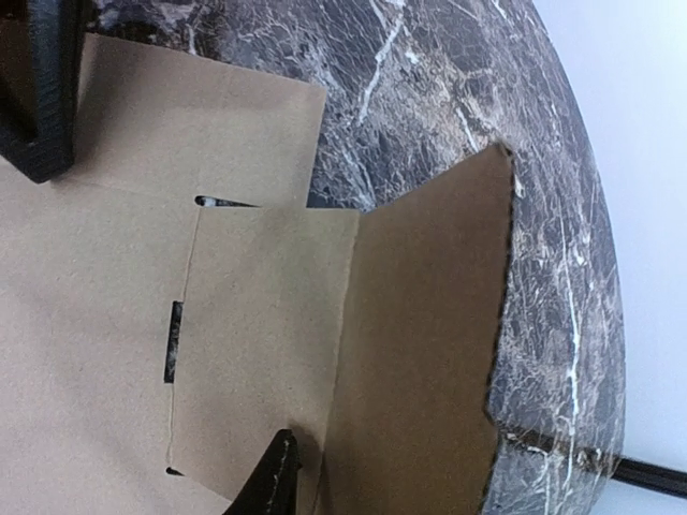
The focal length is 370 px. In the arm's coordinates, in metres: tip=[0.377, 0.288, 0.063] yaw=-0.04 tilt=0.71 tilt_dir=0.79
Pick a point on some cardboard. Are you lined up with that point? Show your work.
Cardboard: pixel (341, 327)
Going straight down, the gripper lands at: (271, 395)
Gap right in the picture ≈ 0.001 m
Gap up in the picture ≈ 0.034 m
Picture right, in the arm's axes = (cos(yaw), sin(yaw)) = (cos(-0.04), sin(-0.04)) = (0.999, -0.040)
Picture up, in the arm's axes = (-sin(yaw), cos(yaw)) = (0.040, 0.999)
Move = gap right · picture right + gap up · picture up = 0.001 · (0.999, -0.040) + 0.034 · (0.040, 0.999) = (0.002, 0.034) m
Target = tip + move = (0.377, 0.288) + (0.002, 0.034) = (0.379, 0.322) m
Length of the move = √(0.002² + 0.034²) = 0.034 m
Lined up (within 0.02 m)? 0.034 ≥ 0.02, so no
